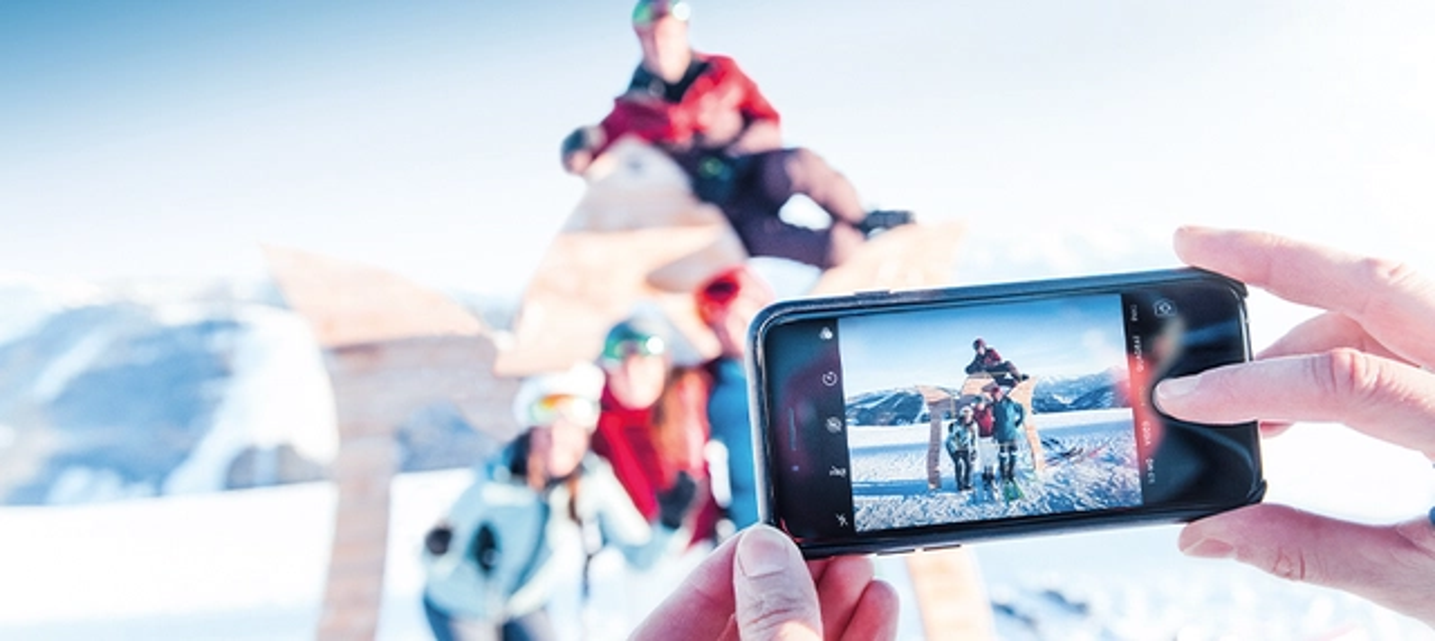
The depth of the phone bezel located at (980, 296) is 297 mm.
Going straight from the phone bezel located at (980, 296) to the spot at pixel (884, 485) covers 59 mm.
The distance between the lens and the spot at pixel (1359, 292) is 281 mm.
The distance separating the spot at pixel (810, 400) and the spot at pixel (1364, 547) is roughly 156 mm.
By my estimate, the spot at pixel (884, 485) is 296 mm from the camera.
In this image, the depth of the spot at pixel (810, 400) is roughly 296 mm.
The picture puts the spot at pixel (1364, 547) at a depth of 293 mm.
